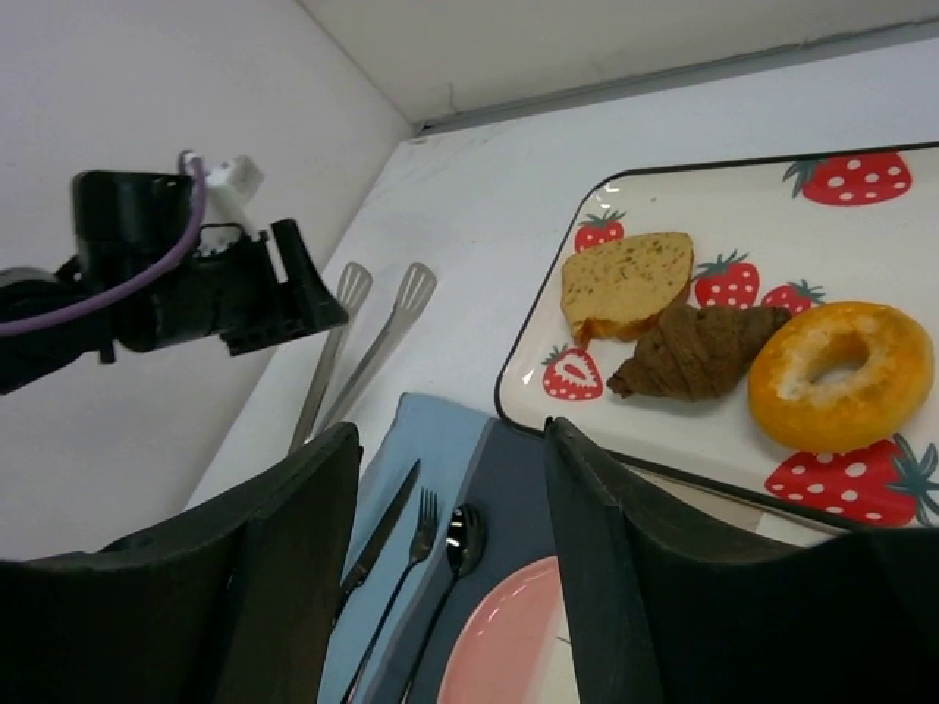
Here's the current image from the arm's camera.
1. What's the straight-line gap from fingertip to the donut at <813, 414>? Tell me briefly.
Distance from the fingertips to the donut at <813, 414>: 25.6 centimeters.
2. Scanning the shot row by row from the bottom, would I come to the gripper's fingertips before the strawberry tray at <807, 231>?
Yes.
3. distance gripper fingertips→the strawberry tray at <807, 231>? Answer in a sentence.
Distance from the claw tips to the strawberry tray at <807, 231> is estimated at 37.4 centimeters.
